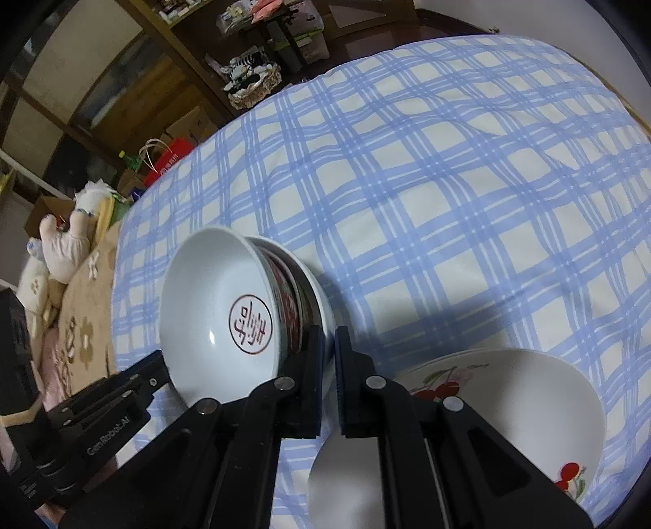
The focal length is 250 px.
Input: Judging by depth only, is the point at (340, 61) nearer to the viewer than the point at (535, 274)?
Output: no
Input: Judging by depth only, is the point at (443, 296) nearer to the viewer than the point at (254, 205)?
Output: yes
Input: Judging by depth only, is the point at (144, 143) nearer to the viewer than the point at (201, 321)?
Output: no
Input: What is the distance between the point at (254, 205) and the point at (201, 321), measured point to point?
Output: 11.8 cm
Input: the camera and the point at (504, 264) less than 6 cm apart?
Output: no
